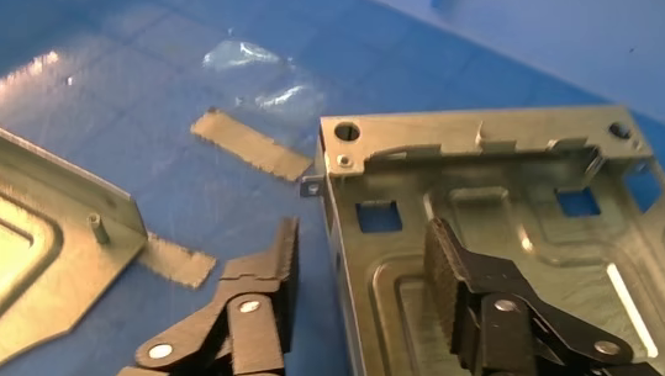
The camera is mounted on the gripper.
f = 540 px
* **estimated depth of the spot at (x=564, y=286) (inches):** 8
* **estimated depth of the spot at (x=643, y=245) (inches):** 8
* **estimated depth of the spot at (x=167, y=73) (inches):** 10
